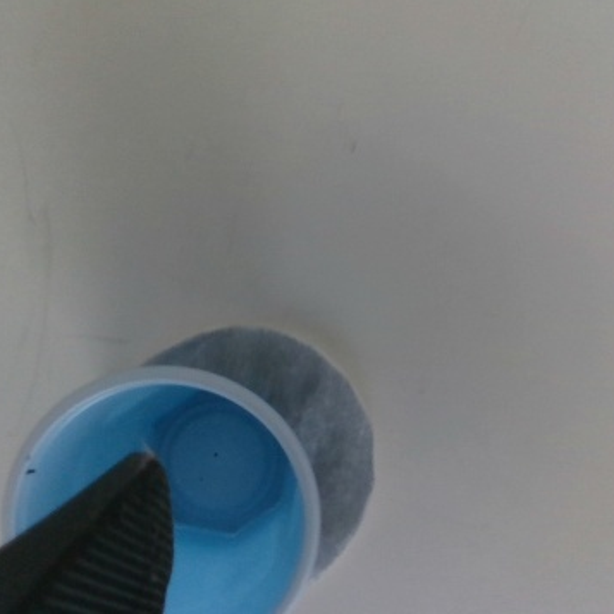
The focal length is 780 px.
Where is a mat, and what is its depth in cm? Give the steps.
Pixel: (332, 427)
Opposite edges: (214, 331), (362, 517)
Size in the image = √((362 - 214)² + (517 - 331)²) = 238 px
Real size ≈ 8.0 cm
Depth = focal length × real size / size in the image = 780 × 8.0 / 238 = 26.2 cm
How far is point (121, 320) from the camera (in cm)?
26.6
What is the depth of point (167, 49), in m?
0.264
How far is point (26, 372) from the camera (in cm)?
26.8
